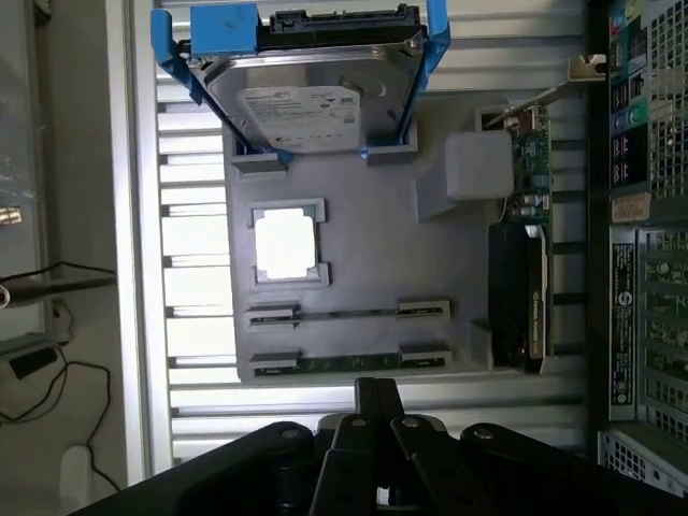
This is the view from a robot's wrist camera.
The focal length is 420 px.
[INFO] viewer distance to the grey fixture tray at pixel (366, 248) (centimeters): 31.9
[INFO] line length the grey fixture tray at pixel (366, 248) to point (298, 241) (centimeters): 5.1
[INFO] point (305, 381) distance from lens (centimeters): 33.2
[INFO] sensor-to-point (299, 474) distance (centimeters): 9.7
[INFO] point (409, 458) camera depth (centimeters): 9.0
[INFO] camera range to point (582, 77) (centimeters): 19.7
[INFO] estimated depth of point (598, 16) (centimeters): 30.0
[INFO] point (75, 404) distance to camera (centimeters): 121.9
